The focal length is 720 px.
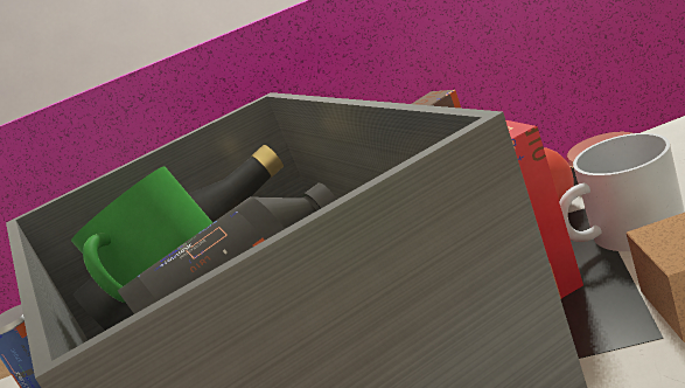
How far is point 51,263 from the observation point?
715 mm

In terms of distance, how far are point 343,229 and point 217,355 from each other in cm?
9.8

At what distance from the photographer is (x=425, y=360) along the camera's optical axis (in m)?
0.449

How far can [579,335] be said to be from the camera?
578 mm

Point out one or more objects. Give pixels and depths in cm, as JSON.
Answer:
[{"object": "mug", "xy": [623, 189], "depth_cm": 63.6}]

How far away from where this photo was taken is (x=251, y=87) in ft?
3.892

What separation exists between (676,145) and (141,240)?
607 millimetres

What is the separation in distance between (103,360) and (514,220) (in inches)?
10.24

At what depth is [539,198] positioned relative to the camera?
602 mm

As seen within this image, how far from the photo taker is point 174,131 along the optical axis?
120.1 cm

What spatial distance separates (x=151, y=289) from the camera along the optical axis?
44.4 centimetres

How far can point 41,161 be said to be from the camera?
120.1cm

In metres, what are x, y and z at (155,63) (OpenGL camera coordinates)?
(-0.298, 0.207, -1.163)

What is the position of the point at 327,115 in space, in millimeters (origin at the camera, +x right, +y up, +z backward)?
(-14, 72, -666)
